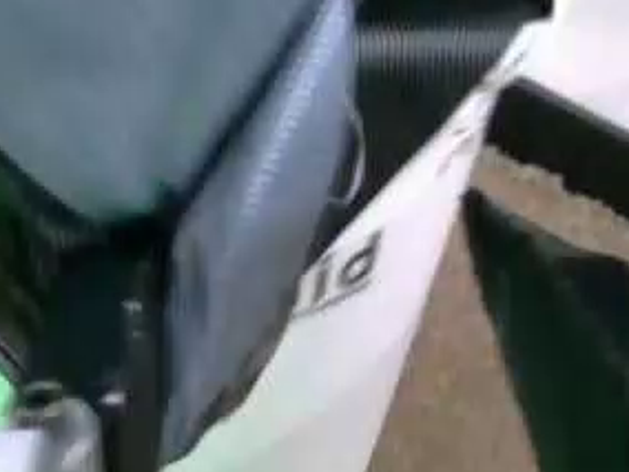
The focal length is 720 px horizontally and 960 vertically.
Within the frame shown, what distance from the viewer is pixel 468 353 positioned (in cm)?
47.2

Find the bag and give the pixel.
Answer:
(125,40)

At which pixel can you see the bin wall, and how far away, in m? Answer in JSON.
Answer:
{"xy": [302, 375], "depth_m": 0.224}

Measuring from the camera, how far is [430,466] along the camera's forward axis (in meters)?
0.424

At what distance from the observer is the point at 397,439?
1.408 feet

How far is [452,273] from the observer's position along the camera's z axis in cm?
50.7

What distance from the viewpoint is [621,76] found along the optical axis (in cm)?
52.7

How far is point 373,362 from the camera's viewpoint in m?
0.247

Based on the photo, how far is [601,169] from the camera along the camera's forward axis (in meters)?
0.560

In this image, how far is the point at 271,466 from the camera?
253 millimetres
